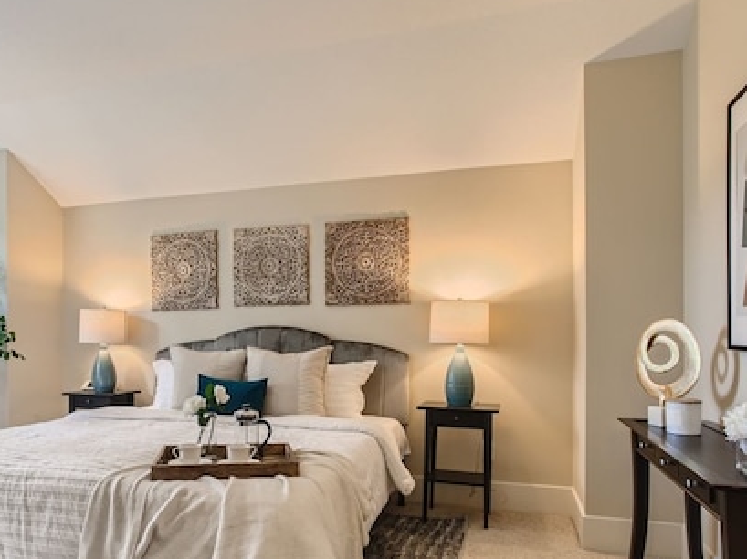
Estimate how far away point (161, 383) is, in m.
4.129
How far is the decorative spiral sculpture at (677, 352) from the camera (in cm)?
238.1
